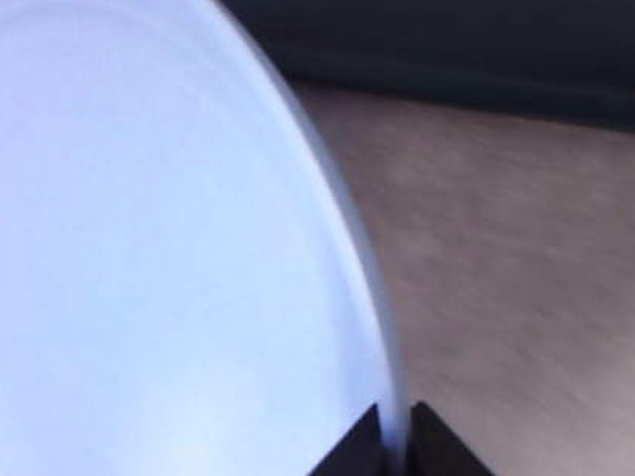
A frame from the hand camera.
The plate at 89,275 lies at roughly 0.181 m from the camera.
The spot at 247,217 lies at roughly 0.143 m from the camera.
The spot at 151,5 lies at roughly 0.139 m from the camera.
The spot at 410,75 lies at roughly 0.269 m from the camera.
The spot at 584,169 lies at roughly 0.242 m from the camera.
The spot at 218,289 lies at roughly 0.155 m from the camera.
